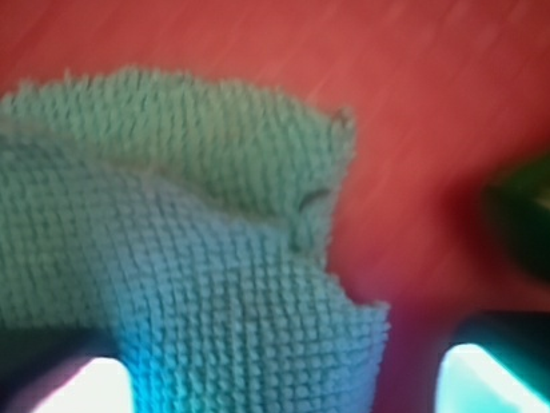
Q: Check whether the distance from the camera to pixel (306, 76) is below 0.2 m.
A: yes
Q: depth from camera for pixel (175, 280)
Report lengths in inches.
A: roughly 2.5 in
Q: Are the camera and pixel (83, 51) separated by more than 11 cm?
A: no
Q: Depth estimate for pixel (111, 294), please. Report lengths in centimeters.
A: roughly 6.4 cm
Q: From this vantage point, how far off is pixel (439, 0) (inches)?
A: roughly 3.1 in
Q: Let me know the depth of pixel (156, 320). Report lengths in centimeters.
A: roughly 6.4 cm
